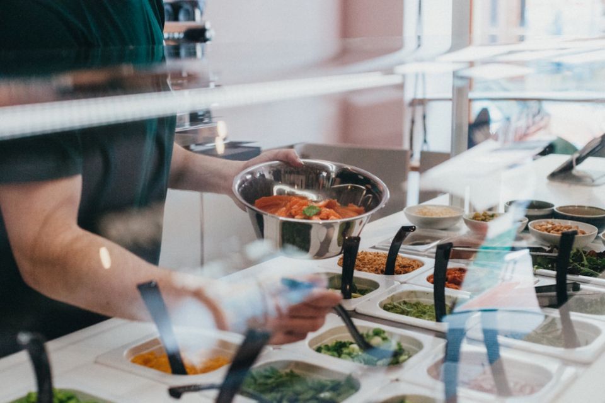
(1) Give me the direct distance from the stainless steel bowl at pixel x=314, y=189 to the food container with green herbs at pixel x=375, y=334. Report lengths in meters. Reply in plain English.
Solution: I'd say 0.22 m.
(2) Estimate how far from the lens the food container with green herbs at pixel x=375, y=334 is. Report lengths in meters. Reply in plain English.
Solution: It's roughly 1.34 m from the lens.
